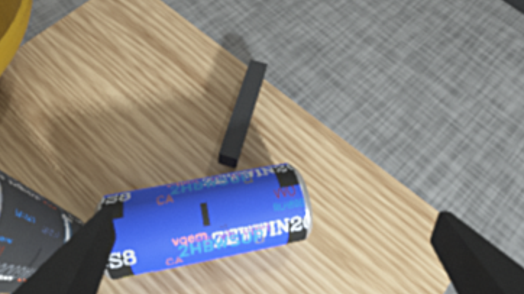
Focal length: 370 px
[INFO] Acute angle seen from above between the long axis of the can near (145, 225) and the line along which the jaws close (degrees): 12
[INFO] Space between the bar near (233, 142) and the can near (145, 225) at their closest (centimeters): 1.2
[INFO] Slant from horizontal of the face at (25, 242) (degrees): 90
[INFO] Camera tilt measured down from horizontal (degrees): 67
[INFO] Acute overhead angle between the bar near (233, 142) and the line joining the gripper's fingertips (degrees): 74
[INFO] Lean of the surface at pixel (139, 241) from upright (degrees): 66
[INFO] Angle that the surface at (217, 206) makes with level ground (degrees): 1
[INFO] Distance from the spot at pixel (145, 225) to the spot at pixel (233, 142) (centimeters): 9.1
